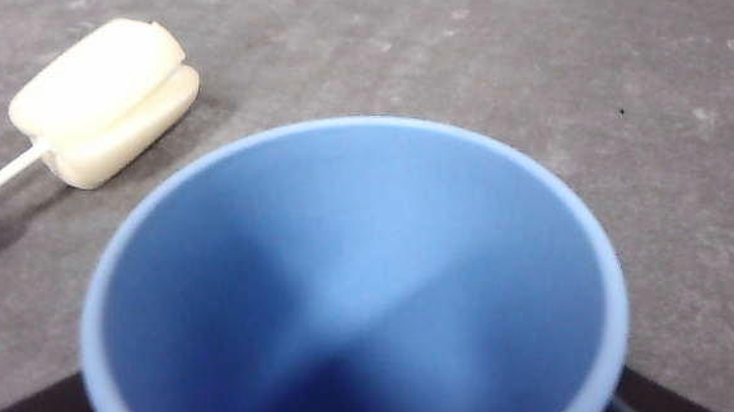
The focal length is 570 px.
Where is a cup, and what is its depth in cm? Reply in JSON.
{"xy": [340, 295], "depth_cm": 13.7}
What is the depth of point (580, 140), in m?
0.282
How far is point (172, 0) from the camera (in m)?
0.424
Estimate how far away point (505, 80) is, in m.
0.325
